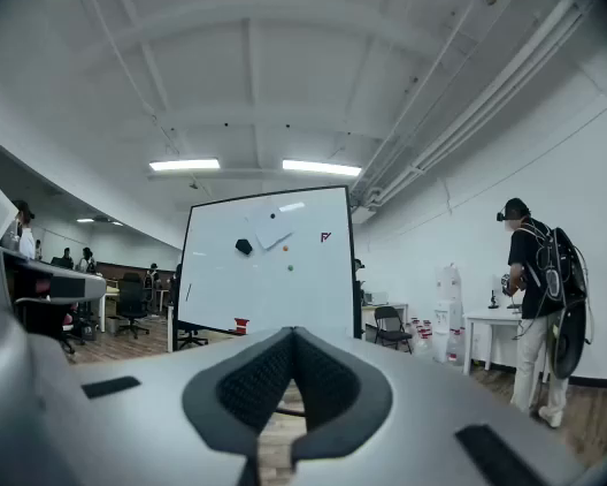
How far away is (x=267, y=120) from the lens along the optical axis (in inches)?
102.47

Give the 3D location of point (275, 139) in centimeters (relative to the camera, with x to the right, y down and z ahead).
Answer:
(-52.4, -198.7, 303.4)

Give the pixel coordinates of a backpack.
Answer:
(565, 270)

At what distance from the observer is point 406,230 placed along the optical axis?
10.817 ft

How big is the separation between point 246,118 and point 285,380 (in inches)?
134.50

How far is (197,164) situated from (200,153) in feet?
3.890

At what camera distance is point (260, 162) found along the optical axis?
3.581m

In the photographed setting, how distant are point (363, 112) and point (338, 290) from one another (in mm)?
2996

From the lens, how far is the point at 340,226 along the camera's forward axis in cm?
98.8

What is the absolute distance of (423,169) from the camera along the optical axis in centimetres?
233.5

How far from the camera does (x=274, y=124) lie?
270.6cm

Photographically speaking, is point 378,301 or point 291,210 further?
point 378,301

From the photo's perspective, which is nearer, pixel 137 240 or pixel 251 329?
pixel 251 329

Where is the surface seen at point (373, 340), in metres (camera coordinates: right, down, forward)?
(1.297, 1.785, 2.882)

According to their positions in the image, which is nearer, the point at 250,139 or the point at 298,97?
the point at 298,97

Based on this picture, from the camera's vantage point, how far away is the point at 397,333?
2.266 metres

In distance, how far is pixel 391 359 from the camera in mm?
68

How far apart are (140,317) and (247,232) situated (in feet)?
11.090
